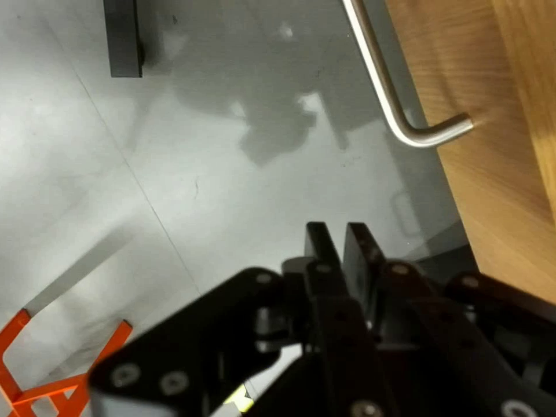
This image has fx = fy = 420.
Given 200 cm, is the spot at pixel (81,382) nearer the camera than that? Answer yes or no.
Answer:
yes
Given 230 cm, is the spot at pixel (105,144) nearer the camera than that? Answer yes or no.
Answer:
yes
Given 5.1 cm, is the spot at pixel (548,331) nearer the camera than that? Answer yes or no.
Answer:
no
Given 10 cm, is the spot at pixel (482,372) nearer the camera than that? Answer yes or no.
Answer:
yes
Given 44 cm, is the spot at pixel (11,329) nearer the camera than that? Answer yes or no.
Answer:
no
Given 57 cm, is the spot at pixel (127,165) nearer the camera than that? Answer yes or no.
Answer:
no
